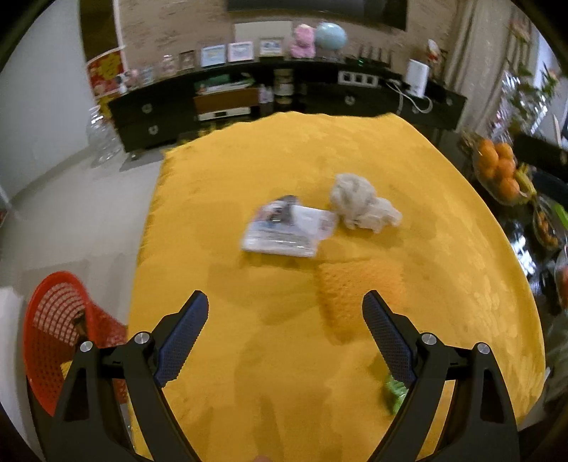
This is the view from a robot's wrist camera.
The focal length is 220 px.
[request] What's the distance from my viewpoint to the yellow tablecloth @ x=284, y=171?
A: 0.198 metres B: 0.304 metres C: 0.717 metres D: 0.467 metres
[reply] B
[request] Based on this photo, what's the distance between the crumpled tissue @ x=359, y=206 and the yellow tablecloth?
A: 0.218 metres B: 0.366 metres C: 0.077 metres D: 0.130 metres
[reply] D
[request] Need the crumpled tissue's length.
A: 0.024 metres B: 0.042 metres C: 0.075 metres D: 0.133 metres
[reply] C
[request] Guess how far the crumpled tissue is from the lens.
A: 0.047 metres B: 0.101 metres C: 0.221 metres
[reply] C
